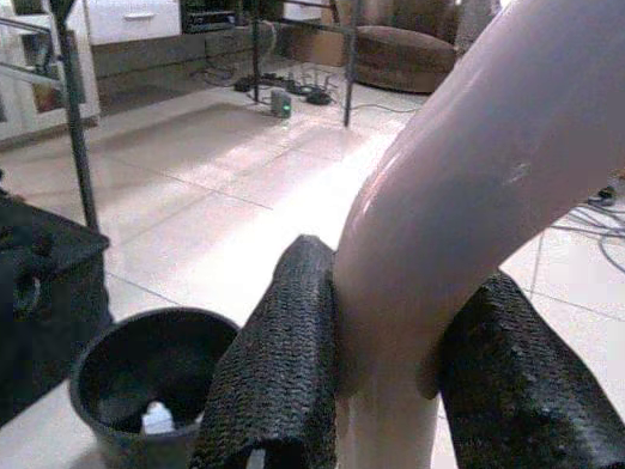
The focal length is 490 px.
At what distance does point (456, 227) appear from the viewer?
0.061 metres

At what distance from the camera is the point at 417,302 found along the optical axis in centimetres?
6.6

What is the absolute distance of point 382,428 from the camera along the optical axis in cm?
8.8

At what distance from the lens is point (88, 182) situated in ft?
3.750

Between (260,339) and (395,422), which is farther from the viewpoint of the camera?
(395,422)

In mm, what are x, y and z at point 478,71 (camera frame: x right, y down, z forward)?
(21, -21, 61)

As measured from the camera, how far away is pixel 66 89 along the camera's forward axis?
1037 mm

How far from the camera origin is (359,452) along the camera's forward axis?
97 millimetres

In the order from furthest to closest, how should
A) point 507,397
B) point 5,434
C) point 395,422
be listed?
point 5,434 → point 395,422 → point 507,397

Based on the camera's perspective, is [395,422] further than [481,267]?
Yes

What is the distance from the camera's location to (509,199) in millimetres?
59

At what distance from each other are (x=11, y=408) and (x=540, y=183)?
0.988m

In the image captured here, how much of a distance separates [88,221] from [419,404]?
4.022 ft

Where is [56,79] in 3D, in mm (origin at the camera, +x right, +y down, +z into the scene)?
(-556, -338, 1074)

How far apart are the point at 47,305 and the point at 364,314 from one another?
88.8 centimetres

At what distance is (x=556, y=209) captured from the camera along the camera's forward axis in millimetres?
62

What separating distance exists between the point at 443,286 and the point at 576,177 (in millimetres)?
22
